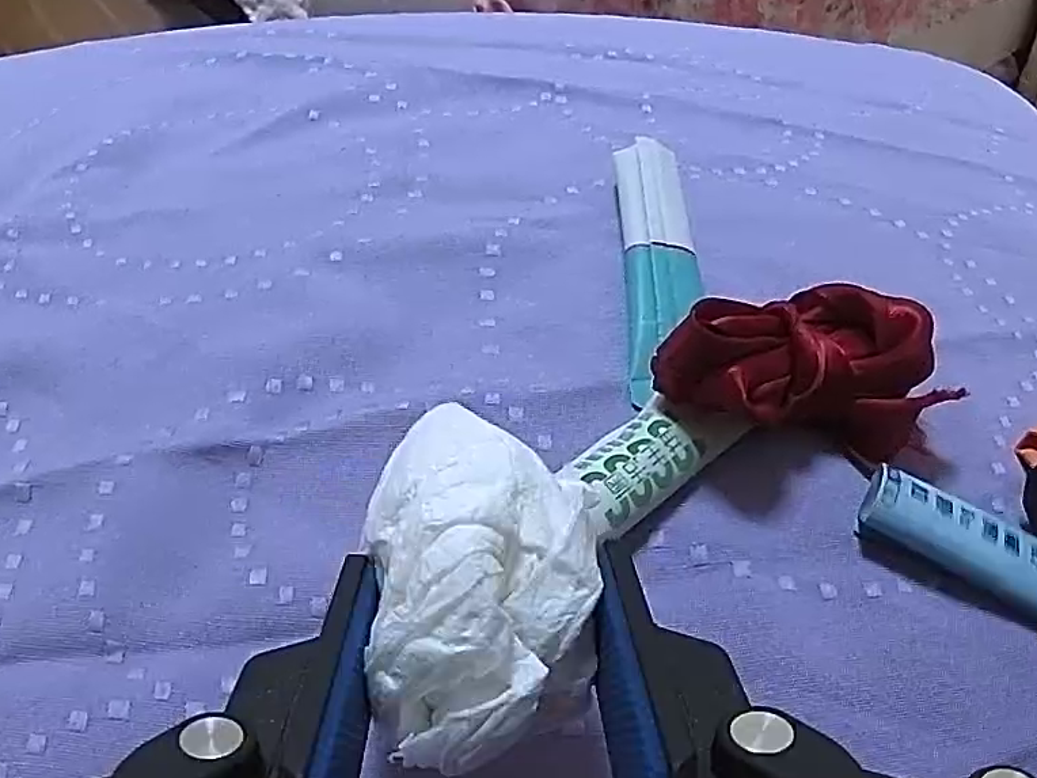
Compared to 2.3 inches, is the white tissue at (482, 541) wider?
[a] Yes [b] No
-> b
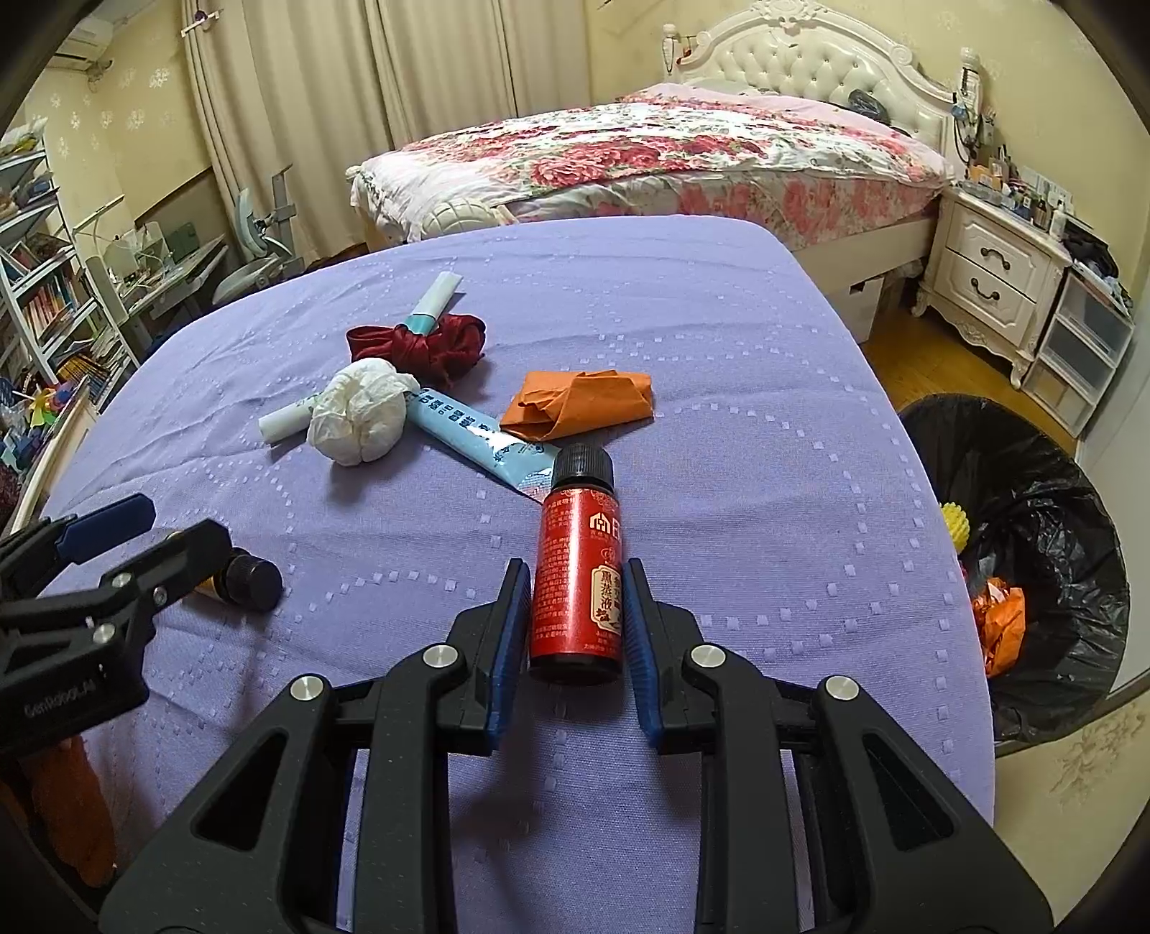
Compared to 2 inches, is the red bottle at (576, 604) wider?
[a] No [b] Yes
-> a
